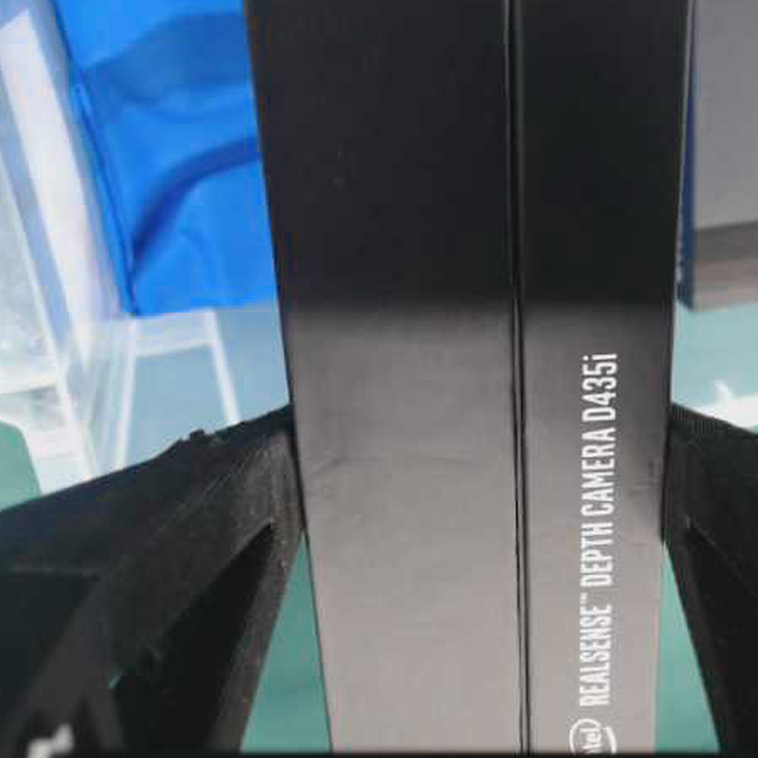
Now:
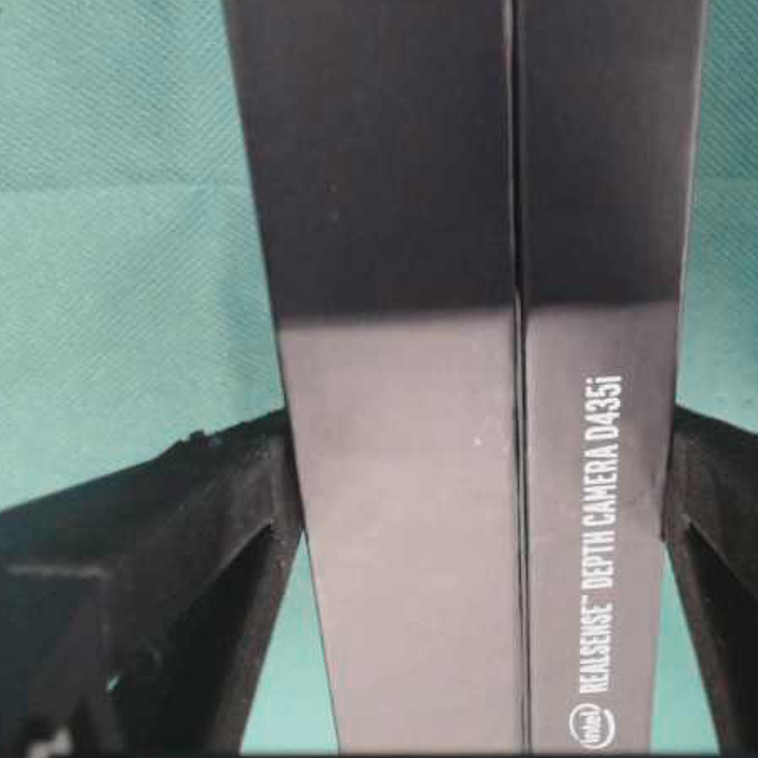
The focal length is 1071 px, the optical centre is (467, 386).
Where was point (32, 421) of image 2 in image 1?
hidden
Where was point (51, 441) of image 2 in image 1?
hidden
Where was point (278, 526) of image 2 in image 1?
on the gripper
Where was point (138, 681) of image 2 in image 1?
on the gripper
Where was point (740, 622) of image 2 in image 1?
on the gripper
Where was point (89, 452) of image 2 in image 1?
hidden
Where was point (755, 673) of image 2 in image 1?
on the gripper
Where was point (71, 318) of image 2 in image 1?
hidden
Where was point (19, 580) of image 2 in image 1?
on the gripper
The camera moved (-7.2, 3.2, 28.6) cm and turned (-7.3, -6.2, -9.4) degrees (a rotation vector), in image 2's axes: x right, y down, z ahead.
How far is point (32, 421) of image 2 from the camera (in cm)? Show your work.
In image 1: hidden, so can't triangulate
Estimated depth ≈ 23.3 cm
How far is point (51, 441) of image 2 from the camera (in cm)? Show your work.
In image 1: hidden, so can't triangulate
Estimated depth ≈ 23.7 cm
